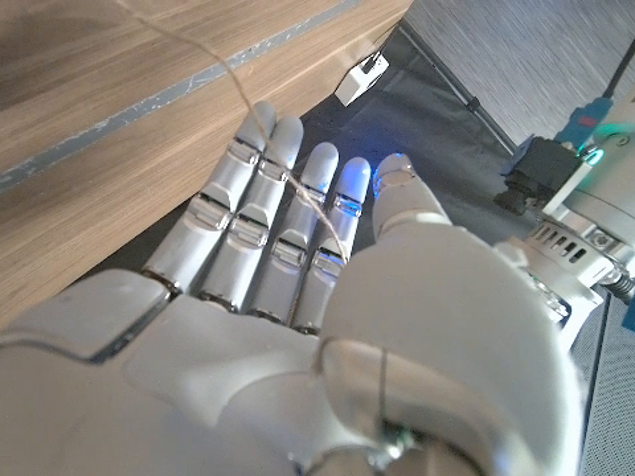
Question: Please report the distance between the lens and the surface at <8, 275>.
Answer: About 26.7 centimetres from the camera.

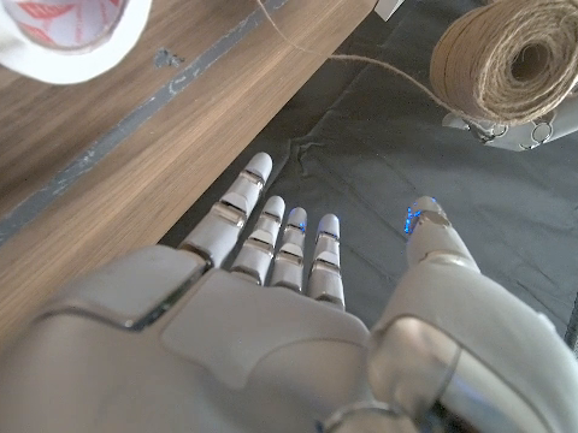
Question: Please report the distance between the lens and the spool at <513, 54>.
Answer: About 15.8 centimetres from the camera.

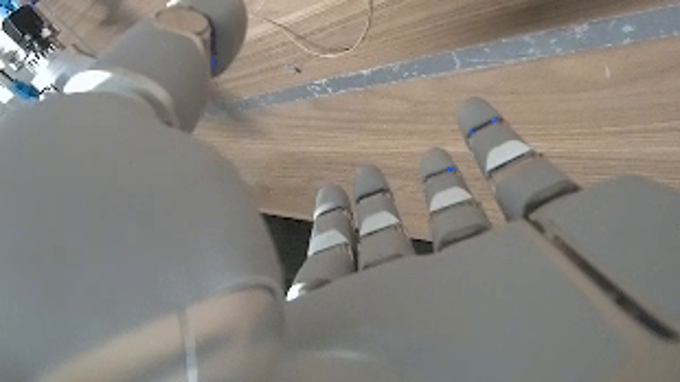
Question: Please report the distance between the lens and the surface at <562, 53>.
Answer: About 31.8 centimetres from the camera.

